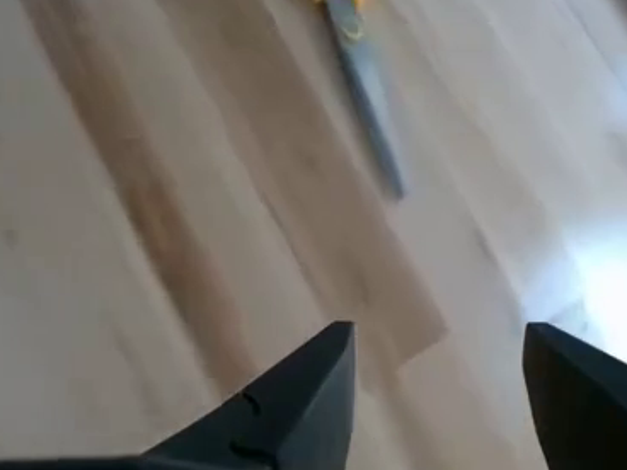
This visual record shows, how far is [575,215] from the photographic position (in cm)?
27.0

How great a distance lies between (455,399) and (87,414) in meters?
0.12

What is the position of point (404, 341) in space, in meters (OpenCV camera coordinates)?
(0.034, 0.039, 0.201)

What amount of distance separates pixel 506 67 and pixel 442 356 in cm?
17.5

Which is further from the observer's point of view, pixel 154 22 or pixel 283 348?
pixel 154 22

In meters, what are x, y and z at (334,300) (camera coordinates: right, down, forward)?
(0.008, 0.023, 0.197)

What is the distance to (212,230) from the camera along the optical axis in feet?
0.62

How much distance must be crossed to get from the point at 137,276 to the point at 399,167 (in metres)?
0.11

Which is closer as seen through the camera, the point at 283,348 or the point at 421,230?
the point at 283,348

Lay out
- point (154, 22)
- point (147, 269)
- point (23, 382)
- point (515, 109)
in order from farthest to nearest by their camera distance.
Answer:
point (515, 109) → point (154, 22) → point (147, 269) → point (23, 382)

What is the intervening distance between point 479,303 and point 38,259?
0.16 m

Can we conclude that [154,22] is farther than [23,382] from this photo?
Yes

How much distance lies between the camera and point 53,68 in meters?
0.19

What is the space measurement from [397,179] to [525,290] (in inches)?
2.97

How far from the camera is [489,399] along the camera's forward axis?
206 mm

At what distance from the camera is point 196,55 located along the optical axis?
217 mm

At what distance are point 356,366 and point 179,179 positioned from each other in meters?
0.09

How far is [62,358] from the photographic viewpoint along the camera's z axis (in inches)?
6.24

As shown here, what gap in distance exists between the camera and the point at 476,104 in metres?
0.27

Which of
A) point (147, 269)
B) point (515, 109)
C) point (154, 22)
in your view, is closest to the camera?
point (147, 269)

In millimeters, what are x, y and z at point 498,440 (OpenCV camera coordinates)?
(70, 78, 200)

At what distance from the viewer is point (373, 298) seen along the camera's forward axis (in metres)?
0.20

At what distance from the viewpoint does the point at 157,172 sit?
7.53 inches
